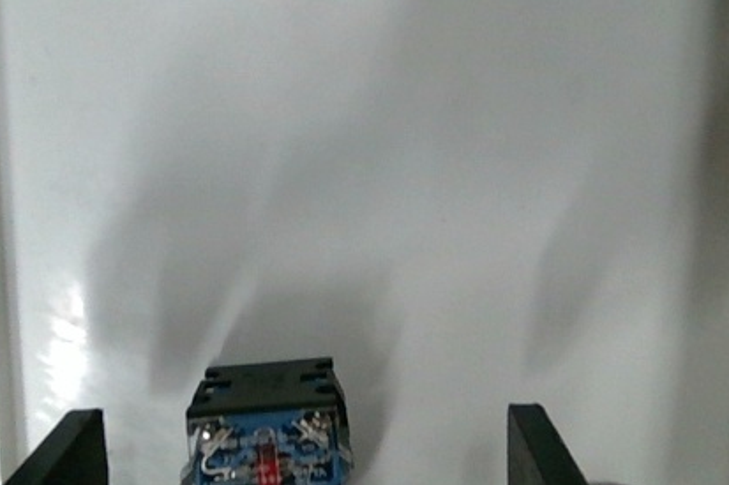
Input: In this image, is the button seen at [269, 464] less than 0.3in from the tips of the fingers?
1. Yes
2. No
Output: 2.
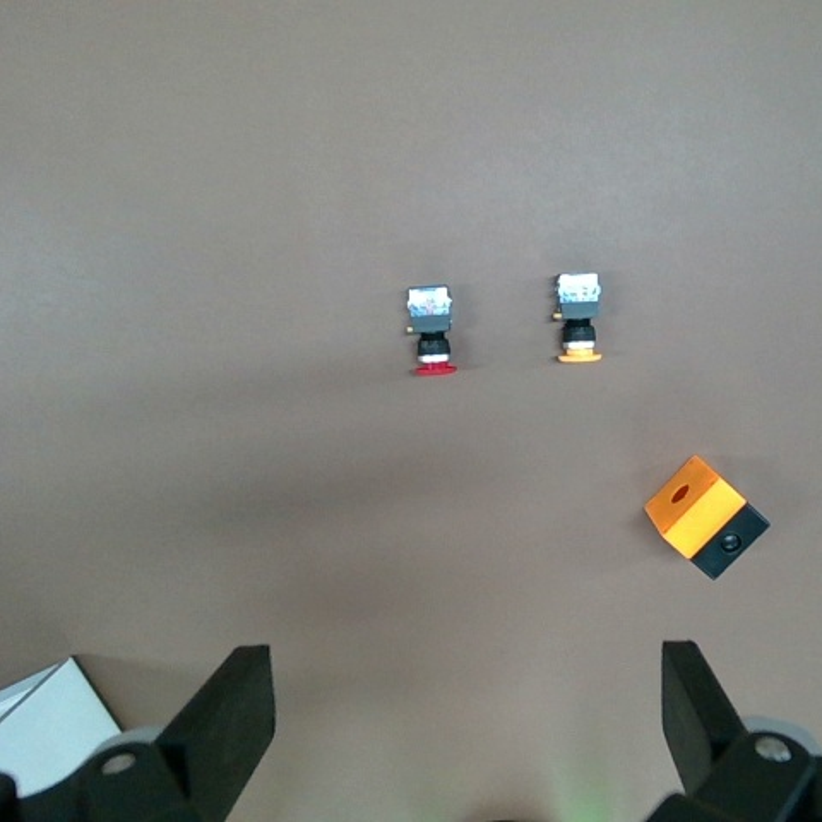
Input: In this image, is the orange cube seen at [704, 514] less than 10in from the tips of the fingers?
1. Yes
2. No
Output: 2.
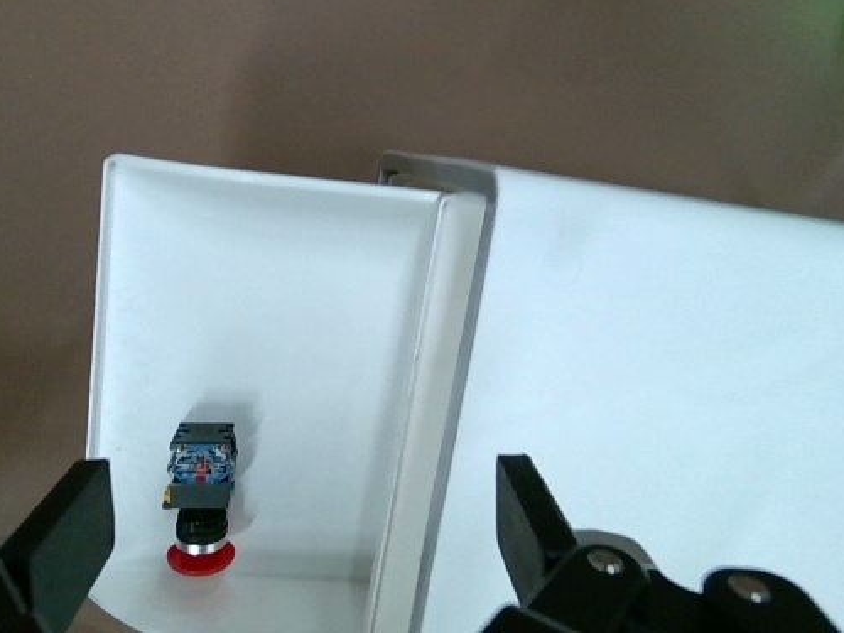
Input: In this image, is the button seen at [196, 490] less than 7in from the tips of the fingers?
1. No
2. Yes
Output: 1.
